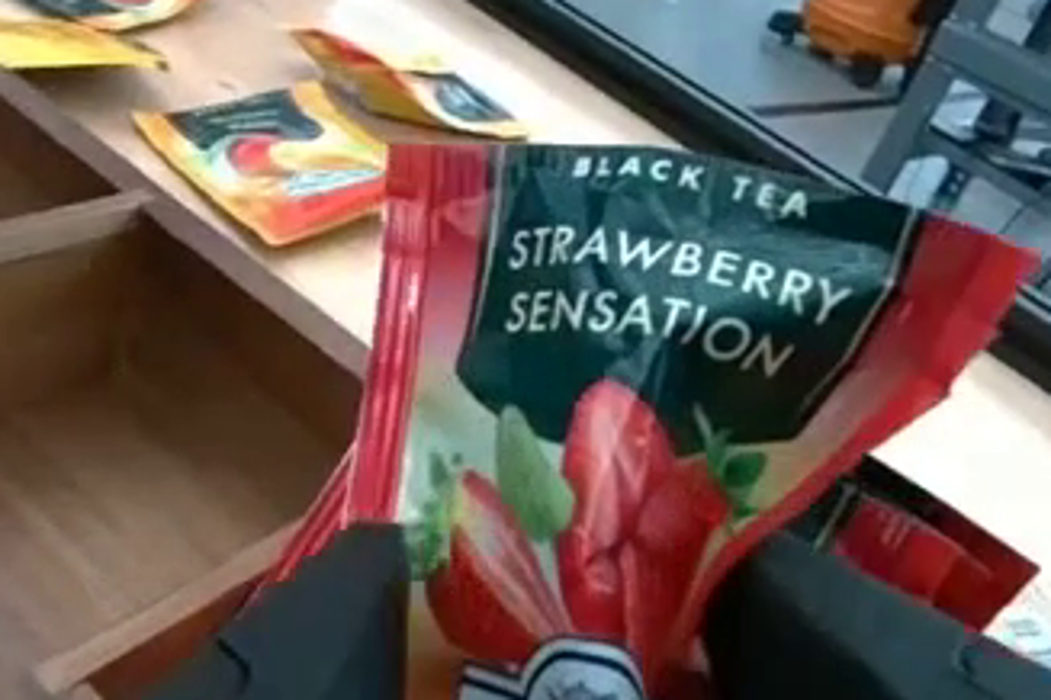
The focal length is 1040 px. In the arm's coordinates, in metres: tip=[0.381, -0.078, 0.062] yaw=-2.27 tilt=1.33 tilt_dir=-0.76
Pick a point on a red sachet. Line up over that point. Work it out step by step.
Red sachet: at (628, 480)
Going straight down, the gripper lands at: (556, 542)
Offset right in the picture ≈ 0.000 m
Offset up in the picture ≈ -0.011 m, ignoring height (the point only appears above the landing spot because of the viewpoint)
Picture right, in the arm's axes = (cos(yaw), sin(yaw)) = (cos(-2.27), sin(-2.27)) = (-0.644, -0.765)
Picture up, in the arm's axes = (-sin(yaw), cos(yaw)) = (0.765, -0.644)
Move = offset right * picture right + offset up * picture up = 0.000 * (-0.644, -0.765) + (-0.011) * (0.765, -0.644) = (-0.008, 0.007) m
Target = tip + move = (0.381, -0.078) + (-0.008, 0.007) = (0.373, -0.071) m
Length of the move = sqrt((-0.008)^2 + 0.007^2) = 0.011 m
Lined up already (within 0.02 m)? 0.011 < 0.02, so yes
